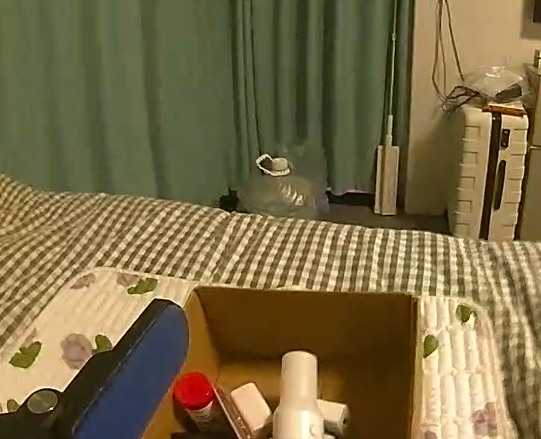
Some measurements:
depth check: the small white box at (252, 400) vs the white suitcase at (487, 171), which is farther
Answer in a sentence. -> That would be the white suitcase.
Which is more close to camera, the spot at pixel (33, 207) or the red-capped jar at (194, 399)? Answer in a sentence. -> It looks like the red-capped jar at (194, 399) is nearer.
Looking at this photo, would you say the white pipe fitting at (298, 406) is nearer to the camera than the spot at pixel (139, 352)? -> No
